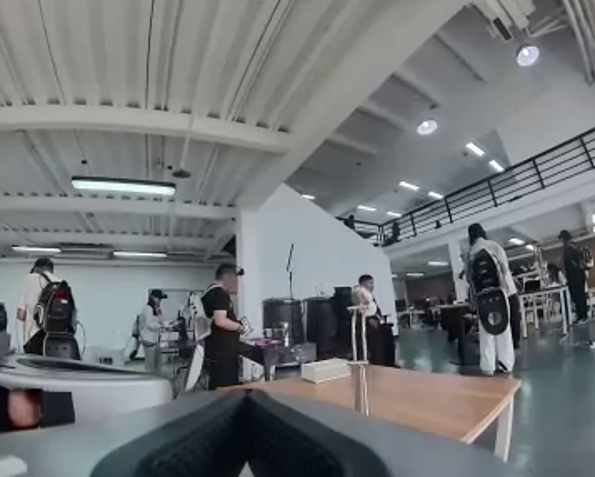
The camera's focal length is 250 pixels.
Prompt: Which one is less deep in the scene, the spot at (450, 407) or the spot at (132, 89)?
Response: spot at (450, 407)

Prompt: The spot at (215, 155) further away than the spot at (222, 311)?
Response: Yep

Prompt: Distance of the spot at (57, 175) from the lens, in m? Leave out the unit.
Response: 2.37

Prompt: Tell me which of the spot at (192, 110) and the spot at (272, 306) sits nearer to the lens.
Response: spot at (192, 110)

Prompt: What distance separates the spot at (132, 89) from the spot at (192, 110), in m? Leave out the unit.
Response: 0.55

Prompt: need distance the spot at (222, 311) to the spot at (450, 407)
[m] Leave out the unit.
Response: 1.89

